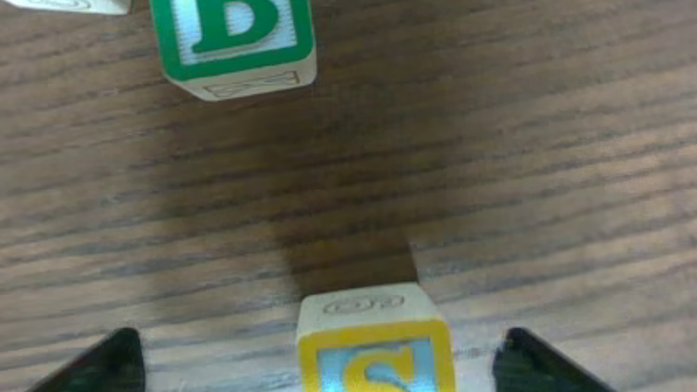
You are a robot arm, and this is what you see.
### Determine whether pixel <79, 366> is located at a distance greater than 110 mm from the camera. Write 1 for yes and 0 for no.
0

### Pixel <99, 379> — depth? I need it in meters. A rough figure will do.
About 0.08 m from the camera.

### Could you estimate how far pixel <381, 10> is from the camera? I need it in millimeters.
I'd estimate 132 mm.

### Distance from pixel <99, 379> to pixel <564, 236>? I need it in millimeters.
About 109 mm apart.

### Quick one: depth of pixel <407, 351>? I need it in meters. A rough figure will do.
Its depth is about 0.10 m.

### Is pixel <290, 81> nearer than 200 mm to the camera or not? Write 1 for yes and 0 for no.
1

